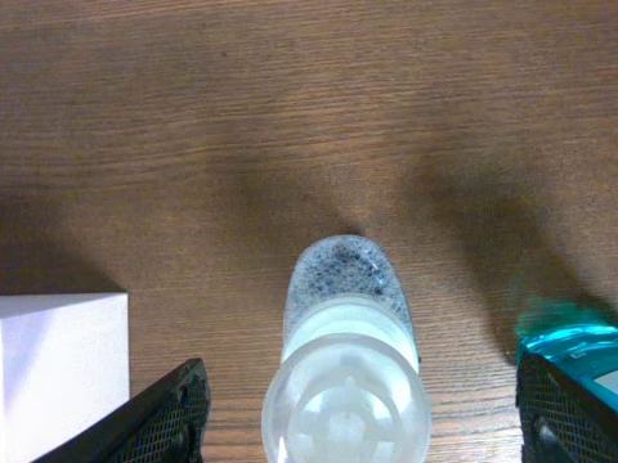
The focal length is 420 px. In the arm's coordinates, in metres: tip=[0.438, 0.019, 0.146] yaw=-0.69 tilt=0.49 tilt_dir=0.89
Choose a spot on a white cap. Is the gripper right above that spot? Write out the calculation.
White cap: at (345, 413)
Spot straight below the gripper: (345, 383)
Offset right in the image ≈ 0.001 m
Offset up in the image ≈ -0.002 m
Image right, in the arm's axes = (cos(yaw), sin(yaw)) = (cos(-0.69), sin(-0.69)) = (0.771, -0.637)
Image up, in the arm's axes = (-sin(yaw), cos(yaw)) = (0.637, 0.771)
Move = offset right * image right + offset up * image up = 0.001 * (0.771, -0.637) + (-0.002) * (0.637, 0.771) = (-0.001, -0.002) m
Goal = tip + move = (0.438, 0.019) + (-0.001, -0.002) = (0.437, 0.017) m
Distance to move = sqrt((-0.001)^2 + (-0.002)^2) = 0.002 m
Lined up (within 0.02 m)? 0.002 < 0.02, so yes
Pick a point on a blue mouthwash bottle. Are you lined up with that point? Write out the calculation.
Blue mouthwash bottle: at (586, 405)
Spot straight below the gripper: (345, 383)
Offset right in the image ≈ 0.041 m
Offset up in the image ≈ 0.003 m
Image right, in the arm's axes = (cos(yaw), sin(yaw)) = (cos(-0.69), sin(-0.69)) = (0.771, -0.637)
Image up, in the arm's axes = (-sin(yaw), cos(yaw)) = (0.637, 0.771)
Move = offset right * image right + offset up * image up = 0.041 * (0.771, -0.637) + 0.003 * (0.637, 0.771) = (0.034, -0.024) m
Goal = tip + move = (0.438, 0.019) + (0.034, -0.024) = (0.472, -0.005) m
Distance to move = sqrt(0.034^2 + (-0.024)^2) = 0.042 m
Lined up (within 0.02 m)? 0.042 >= 0.02, so no
